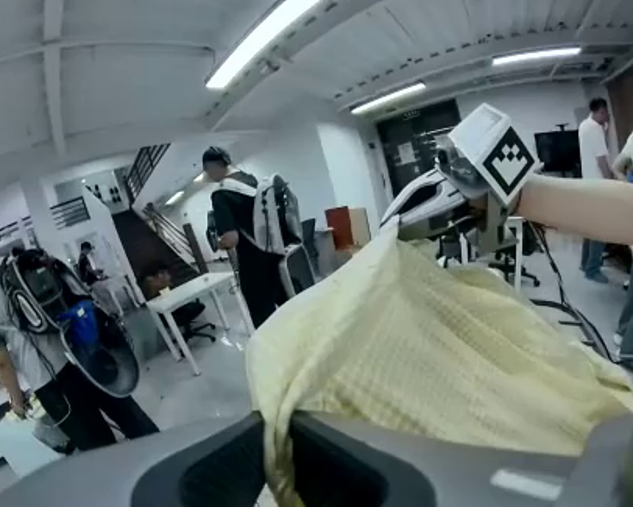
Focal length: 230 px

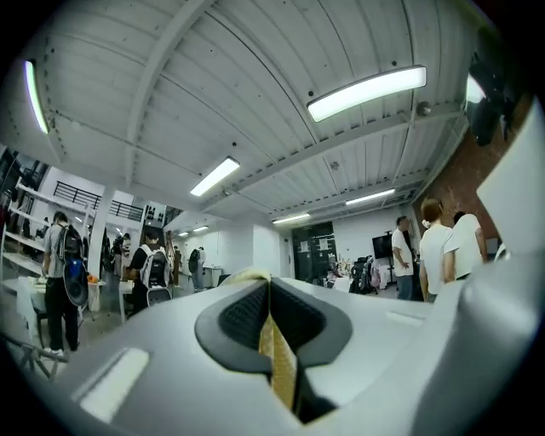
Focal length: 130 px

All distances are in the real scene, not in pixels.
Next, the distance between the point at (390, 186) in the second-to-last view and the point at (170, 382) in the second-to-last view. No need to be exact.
about 594 cm
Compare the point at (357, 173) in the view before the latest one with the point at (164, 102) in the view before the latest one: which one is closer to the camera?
the point at (164, 102) in the view before the latest one
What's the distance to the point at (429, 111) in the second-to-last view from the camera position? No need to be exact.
about 481 cm
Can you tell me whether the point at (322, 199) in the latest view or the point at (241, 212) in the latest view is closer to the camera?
the point at (322, 199) in the latest view
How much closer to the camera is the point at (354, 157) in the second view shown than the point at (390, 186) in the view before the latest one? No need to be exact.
392 cm
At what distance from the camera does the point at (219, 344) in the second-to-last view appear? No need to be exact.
about 236 cm
